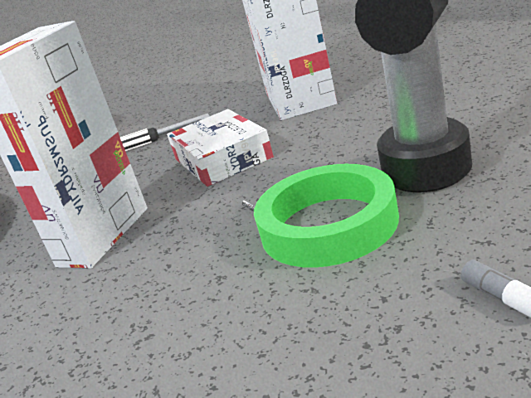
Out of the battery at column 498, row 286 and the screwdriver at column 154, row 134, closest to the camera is the battery.
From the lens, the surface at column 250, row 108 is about 72.8cm away.
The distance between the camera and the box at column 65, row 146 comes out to 47.0cm.
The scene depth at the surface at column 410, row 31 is 41.3cm.
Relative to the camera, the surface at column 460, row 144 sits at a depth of 45.6cm.
